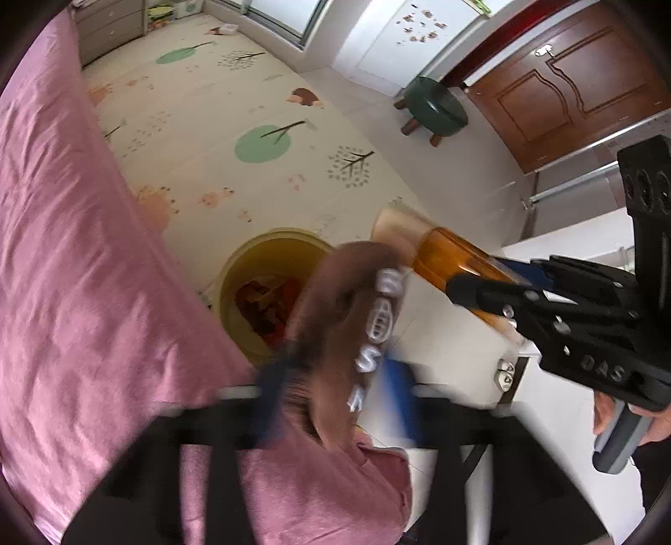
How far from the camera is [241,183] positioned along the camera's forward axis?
709mm

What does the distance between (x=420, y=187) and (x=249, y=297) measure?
0.84m

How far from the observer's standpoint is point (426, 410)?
0.215 ft

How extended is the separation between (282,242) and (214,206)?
0.34 meters

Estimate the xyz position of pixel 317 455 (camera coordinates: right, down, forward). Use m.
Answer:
(-0.018, 0.163, 0.200)

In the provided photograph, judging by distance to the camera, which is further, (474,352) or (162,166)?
(474,352)

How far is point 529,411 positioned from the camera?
864mm

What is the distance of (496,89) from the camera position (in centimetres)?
133.1

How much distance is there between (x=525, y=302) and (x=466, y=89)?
2.37 meters

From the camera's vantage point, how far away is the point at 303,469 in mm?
172

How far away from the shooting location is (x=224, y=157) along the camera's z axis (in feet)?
2.29

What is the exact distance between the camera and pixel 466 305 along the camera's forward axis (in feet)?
0.41

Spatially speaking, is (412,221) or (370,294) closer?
(370,294)

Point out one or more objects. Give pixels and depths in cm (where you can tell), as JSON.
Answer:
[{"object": "bottle", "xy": [453, 260], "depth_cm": 13.6}, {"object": "yellow bin", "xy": [229, 294]}, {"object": "brown sock", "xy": [348, 302], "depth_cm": 9.7}, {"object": "wooden door", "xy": [566, 84]}]

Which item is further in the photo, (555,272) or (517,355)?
(517,355)

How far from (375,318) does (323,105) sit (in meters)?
1.09

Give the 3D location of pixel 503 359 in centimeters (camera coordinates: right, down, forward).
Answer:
(88.0, 41.9, 111.1)

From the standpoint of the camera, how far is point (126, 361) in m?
0.14
